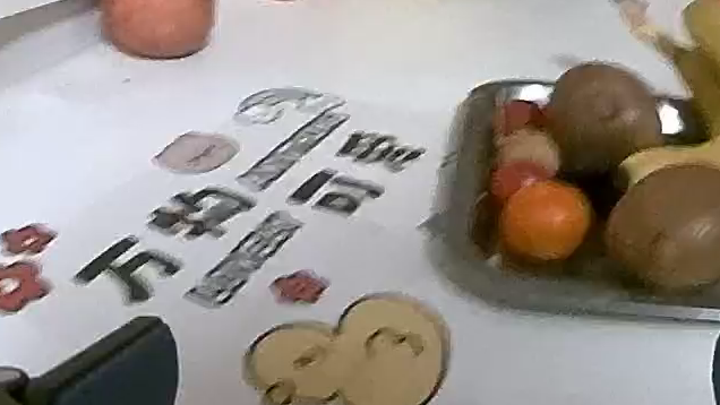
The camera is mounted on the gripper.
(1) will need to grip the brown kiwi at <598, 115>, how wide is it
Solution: I'd estimate 4.9 centimetres.
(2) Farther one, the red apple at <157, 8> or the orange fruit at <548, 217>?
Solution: The more distant is the red apple.
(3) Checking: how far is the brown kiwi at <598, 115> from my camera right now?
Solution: Depth: 35.8 centimetres.
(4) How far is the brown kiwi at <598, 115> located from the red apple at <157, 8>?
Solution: That's roughly 24.9 centimetres.
